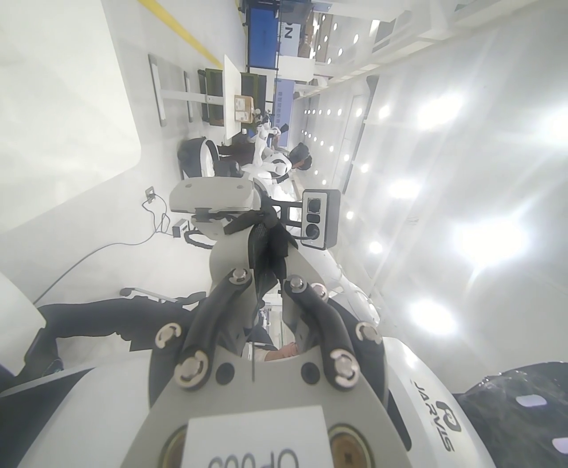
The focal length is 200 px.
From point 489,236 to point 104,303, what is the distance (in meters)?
4.704

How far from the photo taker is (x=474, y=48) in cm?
337.0

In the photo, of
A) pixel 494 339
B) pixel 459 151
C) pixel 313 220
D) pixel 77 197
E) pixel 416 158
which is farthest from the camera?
pixel 416 158

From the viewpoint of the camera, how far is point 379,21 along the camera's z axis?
14.462 ft

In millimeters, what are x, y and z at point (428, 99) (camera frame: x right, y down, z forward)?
(3035, -2612, 3874)

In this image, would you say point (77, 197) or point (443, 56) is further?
point (443, 56)

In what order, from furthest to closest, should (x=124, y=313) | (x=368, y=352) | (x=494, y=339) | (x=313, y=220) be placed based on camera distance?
(x=494, y=339) → (x=124, y=313) → (x=313, y=220) → (x=368, y=352)

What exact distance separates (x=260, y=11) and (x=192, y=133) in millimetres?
4058

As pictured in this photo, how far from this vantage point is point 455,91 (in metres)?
3.530

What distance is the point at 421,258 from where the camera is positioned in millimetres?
4002

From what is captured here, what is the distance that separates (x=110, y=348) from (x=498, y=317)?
485.8cm

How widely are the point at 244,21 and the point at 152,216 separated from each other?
211.88 inches

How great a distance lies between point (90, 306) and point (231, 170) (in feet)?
3.323

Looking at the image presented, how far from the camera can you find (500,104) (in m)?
3.055

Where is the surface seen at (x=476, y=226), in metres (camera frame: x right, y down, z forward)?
(3.343, -0.096, 3.260)

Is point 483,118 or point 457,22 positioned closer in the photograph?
point 483,118

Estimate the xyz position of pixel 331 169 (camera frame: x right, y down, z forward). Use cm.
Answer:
(191.1, -207.6, 646.4)

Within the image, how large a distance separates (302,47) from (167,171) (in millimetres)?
5411

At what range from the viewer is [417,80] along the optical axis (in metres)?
4.042

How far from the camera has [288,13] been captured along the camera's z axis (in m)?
4.255

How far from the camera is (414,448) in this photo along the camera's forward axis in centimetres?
23.8

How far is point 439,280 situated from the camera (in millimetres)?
3715

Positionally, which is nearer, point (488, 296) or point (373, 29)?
point (488, 296)
